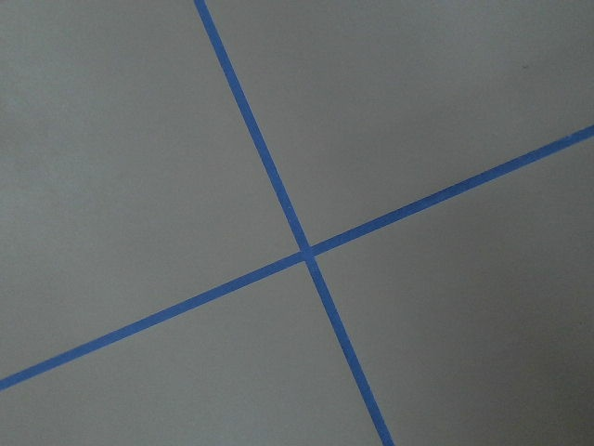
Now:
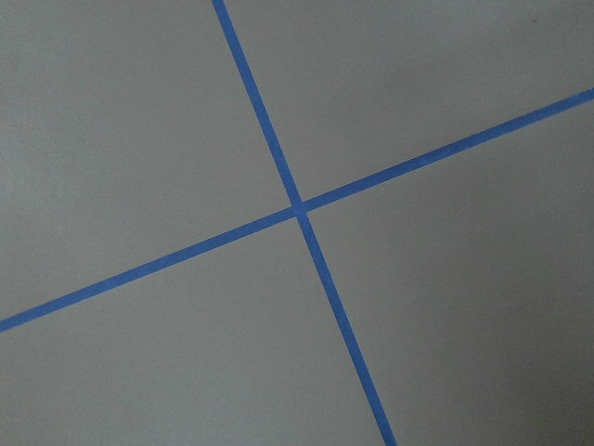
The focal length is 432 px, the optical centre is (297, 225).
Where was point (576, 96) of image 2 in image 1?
[569, 137]
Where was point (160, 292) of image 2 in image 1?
[179, 334]
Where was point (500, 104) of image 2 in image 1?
[495, 148]
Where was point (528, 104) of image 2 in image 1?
[522, 147]
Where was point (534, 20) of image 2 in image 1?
[525, 67]
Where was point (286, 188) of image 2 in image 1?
[294, 233]
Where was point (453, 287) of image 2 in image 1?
[456, 324]
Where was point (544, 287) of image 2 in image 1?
[544, 322]
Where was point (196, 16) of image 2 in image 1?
[205, 76]
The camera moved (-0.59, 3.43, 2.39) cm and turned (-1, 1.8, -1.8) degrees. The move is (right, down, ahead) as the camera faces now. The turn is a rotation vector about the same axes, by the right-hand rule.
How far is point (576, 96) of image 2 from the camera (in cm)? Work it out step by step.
Match in image 1: (569, 137)
Lens distortion: small
With the camera's turn undone = (569, 137) rotated by (1, -1.8, 1.8) degrees = (554, 139)
Shift in y = 139 - 96 = 43 px
Pixels from centre = 139 - 225 = -86 px
Depth = (focal length × move down - pixels from centre × move ahead) / shift = (432 × 3.43 - (-86) × 2.39) / 43 = (1481.76 - (-205.54)) / 43 = 1687.3 / 43 = 39.2 cm
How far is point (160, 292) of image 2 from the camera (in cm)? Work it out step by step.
Match in image 1: (179, 334)
Lens distortion: small
With the camera's turn undone = (179, 334) rotated by (1, -1.8, 1.8) degrees = (162, 323)
Shift in y = 323 - 292 = 31 px
Pixels from centre = 323 - 225 = 98 px
Depth = (focal length × move down - pixels from centre × move ahead) / shift = (432 × 3.43 - 98 × 2.39) / 31 = (1481.76 - 234.22) / 31 = 1247.54 / 31 = 40.2 cm
